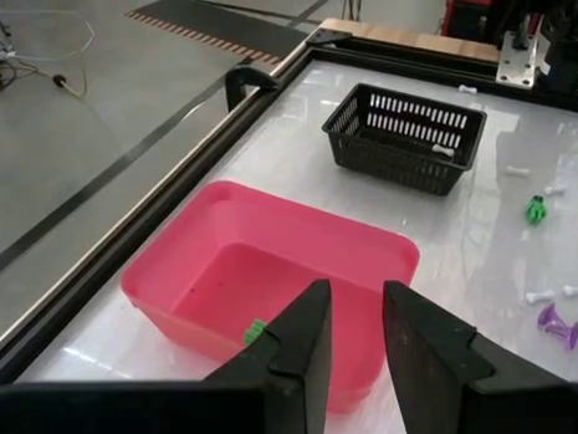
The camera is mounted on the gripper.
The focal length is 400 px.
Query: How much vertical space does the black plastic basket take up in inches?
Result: 2.0 inches.
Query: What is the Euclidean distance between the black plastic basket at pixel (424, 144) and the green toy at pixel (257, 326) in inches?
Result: 11.9 inches.
